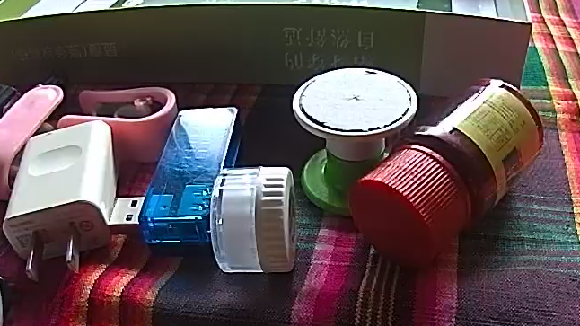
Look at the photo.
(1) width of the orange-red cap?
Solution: around 29 millimetres
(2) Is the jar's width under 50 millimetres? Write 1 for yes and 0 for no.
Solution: 1
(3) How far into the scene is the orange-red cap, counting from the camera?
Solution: around 128 millimetres
